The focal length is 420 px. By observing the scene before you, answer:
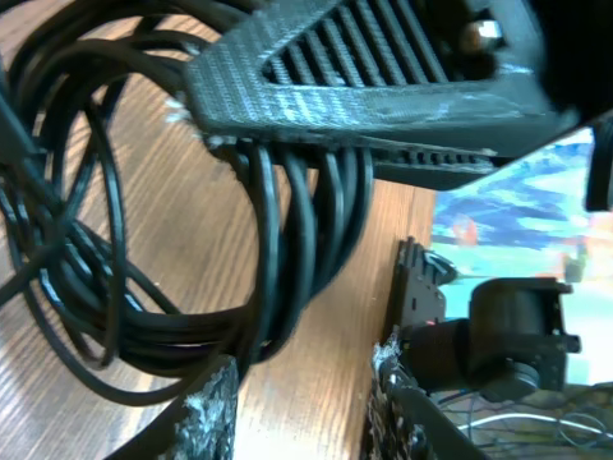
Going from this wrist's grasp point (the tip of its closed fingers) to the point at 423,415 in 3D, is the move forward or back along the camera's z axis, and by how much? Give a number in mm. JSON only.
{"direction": "back", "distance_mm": 29}

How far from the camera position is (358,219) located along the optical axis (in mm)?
98

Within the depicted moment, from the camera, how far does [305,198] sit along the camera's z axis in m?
0.09

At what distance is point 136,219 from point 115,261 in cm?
18.1

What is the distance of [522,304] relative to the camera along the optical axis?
1.020 feet

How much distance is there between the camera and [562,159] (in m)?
0.83

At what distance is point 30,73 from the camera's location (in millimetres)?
119

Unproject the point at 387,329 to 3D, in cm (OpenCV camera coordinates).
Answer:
(8.4, 10.3, 42.9)

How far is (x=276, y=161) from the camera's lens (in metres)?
0.09

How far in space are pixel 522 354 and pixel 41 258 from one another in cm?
29.7

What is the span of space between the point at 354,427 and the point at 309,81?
35.0 centimetres

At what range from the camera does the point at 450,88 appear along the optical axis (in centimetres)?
8.6

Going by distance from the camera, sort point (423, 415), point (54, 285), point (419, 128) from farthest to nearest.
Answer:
point (54, 285) → point (419, 128) → point (423, 415)

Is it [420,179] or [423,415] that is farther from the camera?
[420,179]

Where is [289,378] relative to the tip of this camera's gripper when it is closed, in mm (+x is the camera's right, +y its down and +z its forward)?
(-14, 88, 245)

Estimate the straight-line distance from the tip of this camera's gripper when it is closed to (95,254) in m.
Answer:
0.09

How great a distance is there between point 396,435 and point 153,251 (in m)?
0.27

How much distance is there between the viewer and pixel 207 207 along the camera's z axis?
347 mm

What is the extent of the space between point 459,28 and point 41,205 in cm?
13.3

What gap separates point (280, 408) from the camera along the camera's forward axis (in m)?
0.33

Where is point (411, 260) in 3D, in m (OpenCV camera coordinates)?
(0.124, 0.035, 0.485)

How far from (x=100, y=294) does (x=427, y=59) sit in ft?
0.41

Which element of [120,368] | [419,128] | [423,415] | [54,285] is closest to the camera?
[423,415]

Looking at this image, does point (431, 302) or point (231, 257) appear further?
point (431, 302)

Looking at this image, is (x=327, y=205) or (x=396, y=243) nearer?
(x=327, y=205)

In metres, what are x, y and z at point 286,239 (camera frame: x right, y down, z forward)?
(-0.004, 0.002, 0.094)

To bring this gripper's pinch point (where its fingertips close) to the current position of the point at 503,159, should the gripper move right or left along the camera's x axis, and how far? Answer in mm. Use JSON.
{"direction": "right", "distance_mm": 51}
